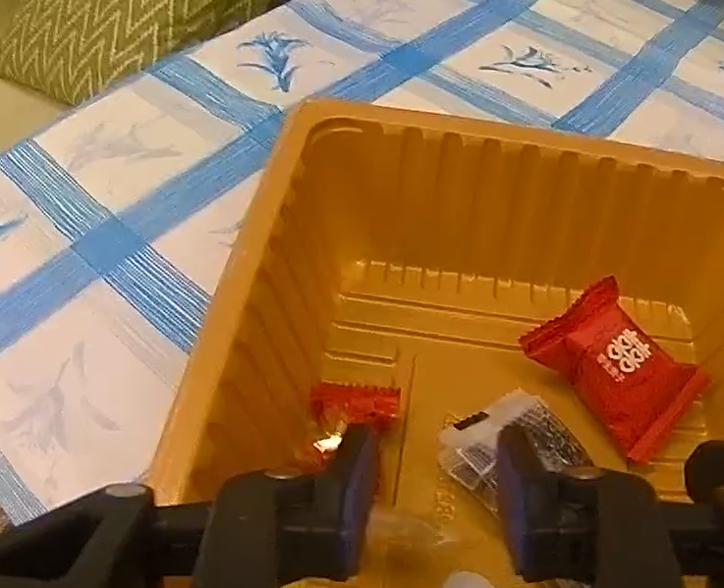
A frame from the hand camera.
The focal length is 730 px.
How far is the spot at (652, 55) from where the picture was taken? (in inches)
Approx. 18 in
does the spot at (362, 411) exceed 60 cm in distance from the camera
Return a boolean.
False
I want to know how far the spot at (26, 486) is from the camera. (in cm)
Approx. 25 cm
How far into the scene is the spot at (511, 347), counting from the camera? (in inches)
Approx. 12 in
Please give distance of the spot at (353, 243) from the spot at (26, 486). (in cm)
Approx. 17 cm
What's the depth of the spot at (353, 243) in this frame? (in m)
Approx. 0.32 m
